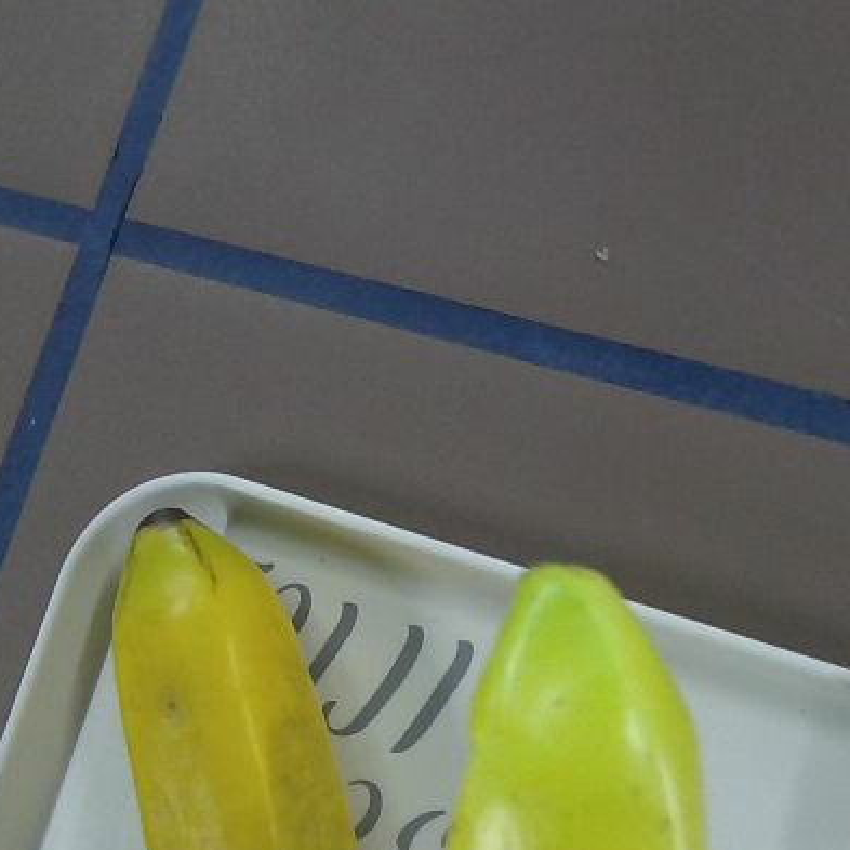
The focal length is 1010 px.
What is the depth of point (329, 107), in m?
0.251
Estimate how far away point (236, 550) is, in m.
0.215
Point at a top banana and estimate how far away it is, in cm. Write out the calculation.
Location: (236, 781)
Edges: (137, 785), (331, 754)
Span in the image = √((331 - 137)² + (785 - 754)²) = 196 px
Physical span ≈ 3.8 cm
Depth = focal length × physical span / span in the image = 1010 × 3.8 / 196 = 19.6 cm
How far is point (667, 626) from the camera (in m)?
0.211
